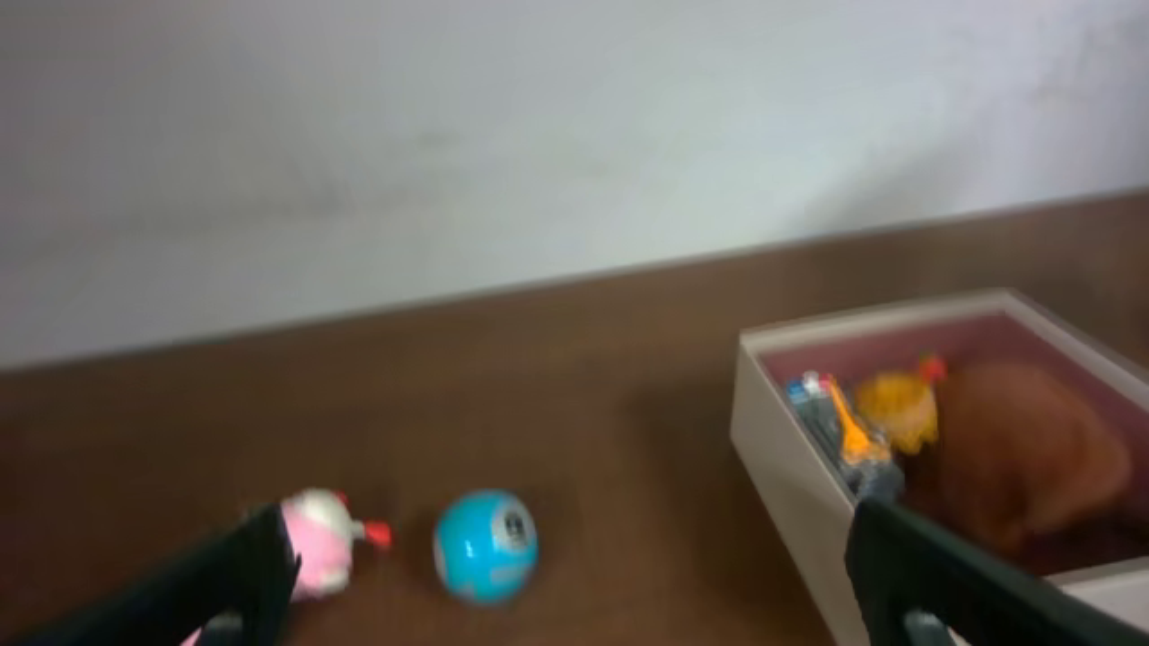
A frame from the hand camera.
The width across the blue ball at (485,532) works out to 0.057 meters.
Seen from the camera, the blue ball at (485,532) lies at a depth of 0.317 meters.
